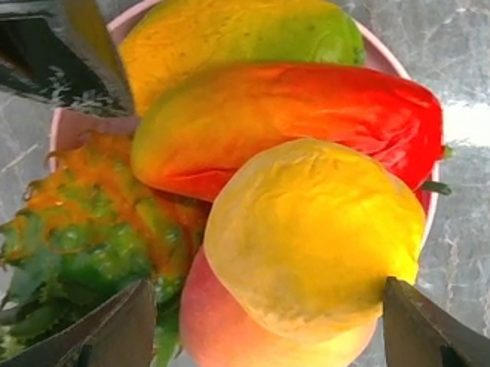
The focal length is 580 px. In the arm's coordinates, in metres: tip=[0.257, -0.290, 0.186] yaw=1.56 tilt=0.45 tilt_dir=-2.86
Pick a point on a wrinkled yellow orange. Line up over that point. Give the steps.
Wrinkled yellow orange: pixel (311, 228)
Spot straight below the gripper: (269, 287)
Error right in the image: about 0.011 m
Error up in the image: about 0.016 m
Image right, in the arm's axes = (cos(yaw), sin(yaw)) = (cos(1.56), sin(1.56)) = (0.011, 1.000)
Image up, in the arm's axes = (-sin(yaw), cos(yaw)) = (-1.000, 0.011)
Move = error right * image right + error up * image up = 0.011 * (0.011, 1.000) + 0.016 * (-1.000, 0.011) = (-0.016, 0.011) m
Target = tip + move = (0.257, -0.290) + (-0.016, 0.011) = (0.241, -0.279) m
Length of the move = sqrt((-0.016)^2 + 0.011^2) = 0.019 m
Already lined up (within 0.02 m)? 0.019 < 0.02, so yes
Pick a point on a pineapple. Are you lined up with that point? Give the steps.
Pineapple: pixel (92, 232)
Spot straight below the gripper: (269, 287)
Error right in the image: about -0.079 m
Error up in the image: about -0.021 m, after correcting for the viewing angle (in raw pixels, the point is above the landing spot)
Image right, in the arm's axes = (cos(yaw), sin(yaw)) = (cos(1.56), sin(1.56)) = (0.011, 1.000)
Image up, in the arm's axes = (-sin(yaw), cos(yaw)) = (-1.000, 0.011)
Move = error right * image right + error up * image up = -0.079 * (0.011, 1.000) + (-0.021) * (-1.000, 0.011) = (0.020, -0.079) m
Target = tip + move = (0.257, -0.290) + (0.020, -0.079) = (0.277, -0.369) m
Length of the move = sqrt(0.020^2 + (-0.079)^2) = 0.081 m
Lined up (within 0.02 m)? 0.081 >= 0.02, so no
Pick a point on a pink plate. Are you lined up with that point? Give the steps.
Pink plate: pixel (69, 127)
Spot straight below the gripper: (269, 287)
Error right in the image: about -0.124 m
Error up in the image: about -0.004 m
Image right, in the arm's axes = (cos(yaw), sin(yaw)) = (cos(1.56), sin(1.56)) = (0.011, 1.000)
Image up, in the arm's axes = (-sin(yaw), cos(yaw)) = (-1.000, 0.011)
Move = error right * image right + error up * image up = -0.124 * (0.011, 1.000) + (-0.004) * (-1.000, 0.011) = (0.003, -0.124) m
Target = tip + move = (0.257, -0.290) + (0.003, -0.124) = (0.260, -0.414) m
Length of the move = sqrt(0.003^2 + (-0.124)^2) = 0.124 m
Lined up (within 0.02 m)? 0.124 >= 0.02, so no
